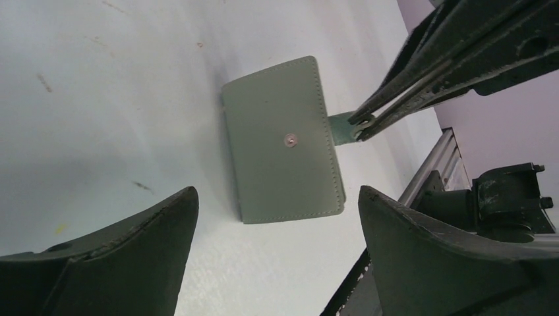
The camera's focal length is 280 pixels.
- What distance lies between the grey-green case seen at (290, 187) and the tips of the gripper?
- approximately 3.7 cm
